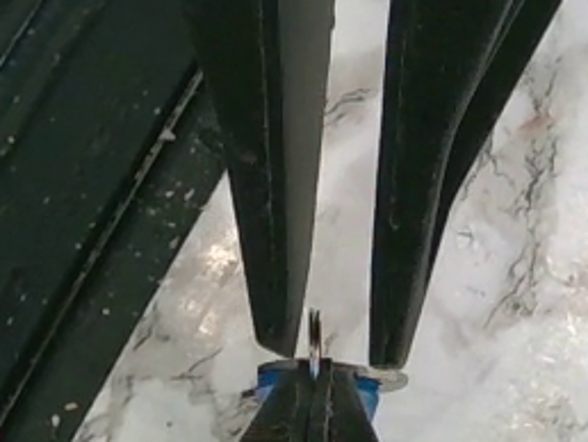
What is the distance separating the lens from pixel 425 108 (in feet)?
0.36

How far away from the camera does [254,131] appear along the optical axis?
117 millimetres

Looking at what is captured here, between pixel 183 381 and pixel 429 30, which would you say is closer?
pixel 429 30

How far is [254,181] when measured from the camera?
0.12 m

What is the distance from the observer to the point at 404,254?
123 mm

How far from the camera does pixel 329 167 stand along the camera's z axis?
31.9 cm

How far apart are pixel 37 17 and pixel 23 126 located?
0.04 metres

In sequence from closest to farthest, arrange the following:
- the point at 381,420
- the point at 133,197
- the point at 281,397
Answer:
1. the point at 281,397
2. the point at 381,420
3. the point at 133,197

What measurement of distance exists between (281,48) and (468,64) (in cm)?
2.3

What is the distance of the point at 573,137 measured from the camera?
0.32m

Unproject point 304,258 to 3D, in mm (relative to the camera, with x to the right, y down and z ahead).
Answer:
(2, 6, 141)

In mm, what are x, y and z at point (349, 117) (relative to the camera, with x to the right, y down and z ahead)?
(20, -37, 325)

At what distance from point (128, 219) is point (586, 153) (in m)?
0.16

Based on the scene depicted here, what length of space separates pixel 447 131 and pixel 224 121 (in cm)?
2.9

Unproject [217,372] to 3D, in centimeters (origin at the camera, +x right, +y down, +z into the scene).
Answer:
(-2.5, 5.1, 29.9)

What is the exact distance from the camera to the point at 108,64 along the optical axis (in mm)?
337

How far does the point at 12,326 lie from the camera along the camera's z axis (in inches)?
12.17

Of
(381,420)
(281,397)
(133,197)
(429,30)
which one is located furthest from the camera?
(133,197)

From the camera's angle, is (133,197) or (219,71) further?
(133,197)

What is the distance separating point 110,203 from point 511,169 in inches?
5.60

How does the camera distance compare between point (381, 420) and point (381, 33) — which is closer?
point (381, 420)

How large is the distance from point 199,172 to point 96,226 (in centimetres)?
4.1

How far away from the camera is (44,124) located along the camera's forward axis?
33.1 cm
